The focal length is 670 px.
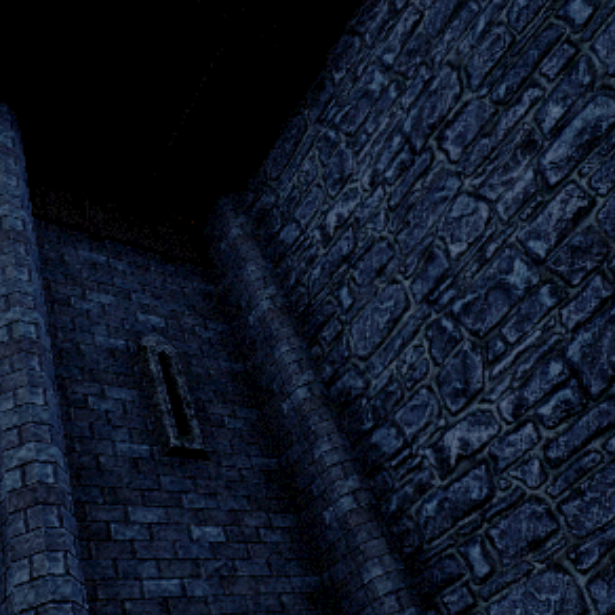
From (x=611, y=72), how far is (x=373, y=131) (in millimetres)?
2873

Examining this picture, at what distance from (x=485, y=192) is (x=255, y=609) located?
180 inches

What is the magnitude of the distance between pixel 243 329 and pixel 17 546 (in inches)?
195

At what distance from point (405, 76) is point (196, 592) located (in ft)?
19.9

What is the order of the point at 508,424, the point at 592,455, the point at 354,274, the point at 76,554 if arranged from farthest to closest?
the point at 354,274 → the point at 508,424 → the point at 592,455 → the point at 76,554

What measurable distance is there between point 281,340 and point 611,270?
395 cm

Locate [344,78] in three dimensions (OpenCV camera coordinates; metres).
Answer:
(0.44, -2.82, 9.11)

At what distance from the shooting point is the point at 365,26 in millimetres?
9009

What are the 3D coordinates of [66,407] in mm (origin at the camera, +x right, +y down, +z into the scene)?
(-2404, 1013, 6493)

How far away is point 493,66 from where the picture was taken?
719 cm

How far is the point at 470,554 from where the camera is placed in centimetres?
594

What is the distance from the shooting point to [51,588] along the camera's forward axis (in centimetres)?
418

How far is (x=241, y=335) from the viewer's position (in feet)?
29.6

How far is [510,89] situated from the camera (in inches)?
274

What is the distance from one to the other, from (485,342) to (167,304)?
13.8 ft

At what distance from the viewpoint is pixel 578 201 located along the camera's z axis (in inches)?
239

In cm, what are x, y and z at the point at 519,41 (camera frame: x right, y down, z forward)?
(200, -248, 702)

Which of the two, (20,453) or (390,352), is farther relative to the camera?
(390,352)

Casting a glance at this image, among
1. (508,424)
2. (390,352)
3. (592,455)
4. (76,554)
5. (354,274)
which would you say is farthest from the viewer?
(354,274)

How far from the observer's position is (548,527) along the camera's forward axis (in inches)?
215

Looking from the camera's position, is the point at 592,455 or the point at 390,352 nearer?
the point at 592,455

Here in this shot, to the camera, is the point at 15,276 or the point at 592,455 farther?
the point at 15,276

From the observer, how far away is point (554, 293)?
600cm
